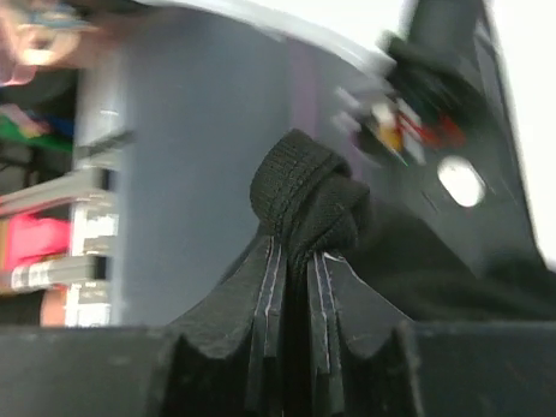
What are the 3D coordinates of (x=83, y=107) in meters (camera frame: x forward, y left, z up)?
(0.739, 0.302, 0.157)

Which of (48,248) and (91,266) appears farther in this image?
(48,248)

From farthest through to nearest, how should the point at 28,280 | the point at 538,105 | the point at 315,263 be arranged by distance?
the point at 28,280, the point at 538,105, the point at 315,263

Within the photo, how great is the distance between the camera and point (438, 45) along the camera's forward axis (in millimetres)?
294

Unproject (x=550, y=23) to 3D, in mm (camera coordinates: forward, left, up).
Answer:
(378, -231, 156)

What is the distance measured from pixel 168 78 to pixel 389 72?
39.6 cm

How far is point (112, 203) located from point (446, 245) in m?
0.456

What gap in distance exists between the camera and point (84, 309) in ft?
2.130

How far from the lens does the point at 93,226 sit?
66.9 cm

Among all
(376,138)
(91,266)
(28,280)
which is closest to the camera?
(376,138)

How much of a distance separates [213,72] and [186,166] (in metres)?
0.123

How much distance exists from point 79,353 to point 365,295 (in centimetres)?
6.8

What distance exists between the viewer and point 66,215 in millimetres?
719

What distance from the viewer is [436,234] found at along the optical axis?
0.401m

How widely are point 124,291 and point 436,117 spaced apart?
1.422 ft

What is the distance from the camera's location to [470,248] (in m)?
0.385

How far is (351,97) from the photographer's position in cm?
47.4

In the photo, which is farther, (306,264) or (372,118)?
(372,118)

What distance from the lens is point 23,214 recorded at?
76.0 centimetres

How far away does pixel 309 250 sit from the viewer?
11.8cm

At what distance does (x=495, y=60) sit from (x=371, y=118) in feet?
0.398

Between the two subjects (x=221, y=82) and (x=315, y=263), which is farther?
(x=221, y=82)

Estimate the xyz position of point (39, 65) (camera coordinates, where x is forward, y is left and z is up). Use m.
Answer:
(0.632, 0.319, 0.191)
